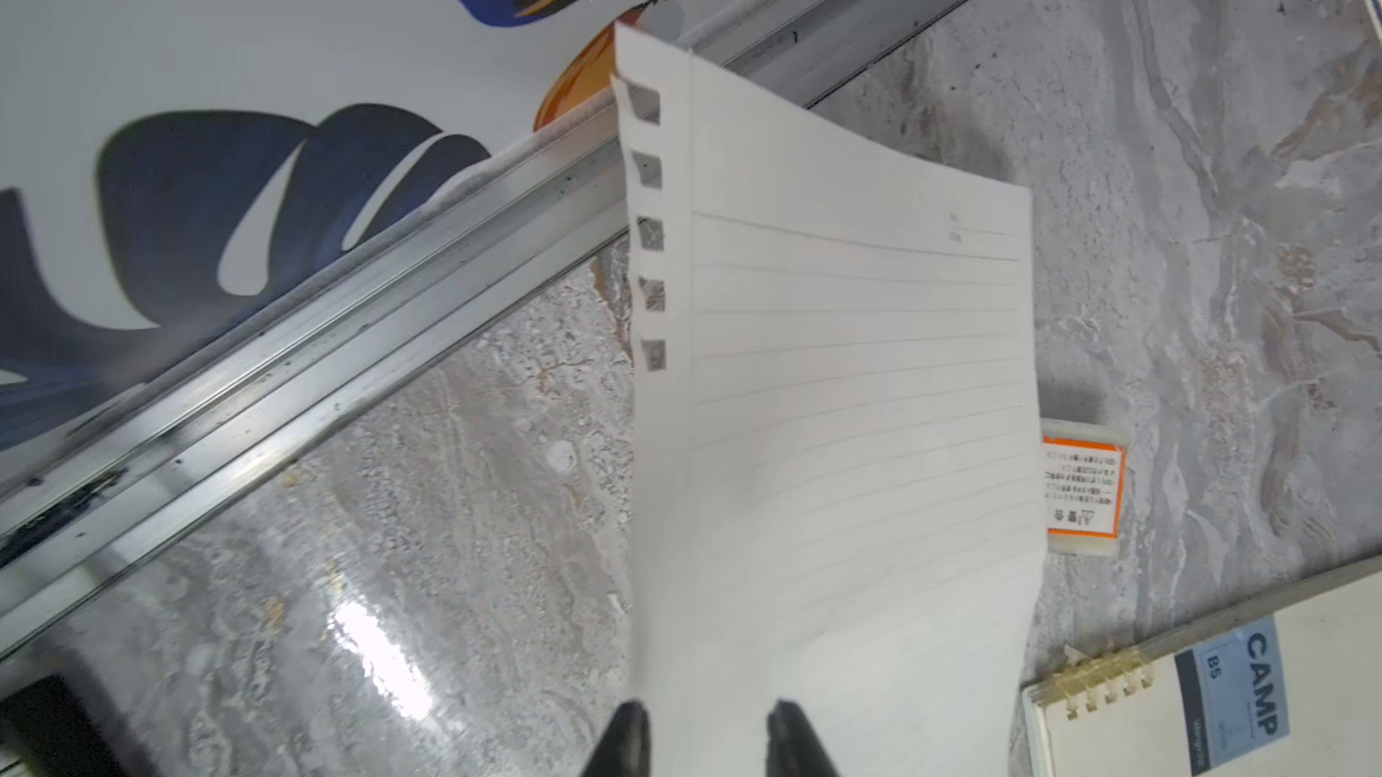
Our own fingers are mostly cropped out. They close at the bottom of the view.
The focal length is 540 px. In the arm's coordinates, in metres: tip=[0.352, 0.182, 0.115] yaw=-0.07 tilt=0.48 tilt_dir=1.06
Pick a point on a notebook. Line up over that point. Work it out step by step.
Notebook: pixel (1265, 762)
Spot straight below the gripper: (650, 566)
Gap right in the picture: about 0.288 m
Gap up in the picture: about -0.104 m
Picture right, in the arm's axes = (cos(yaw), sin(yaw)) = (cos(-0.07), sin(-0.07)) = (0.998, -0.070)
Picture up, in the arm's axes = (-sin(yaw), cos(yaw)) = (0.070, 0.998)
Move = gap right * picture right + gap up * picture up = 0.288 * (0.998, -0.070) + (-0.104) * (0.070, 0.998) = (0.280, -0.124) m
New position = tip + move = (0.352, 0.182) + (0.280, -0.124) = (0.632, 0.058) m
Length of the move = sqrt(0.280^2 + (-0.124)^2) = 0.306 m
Lined up already (within 0.02 m)? 0.306 >= 0.02, so no
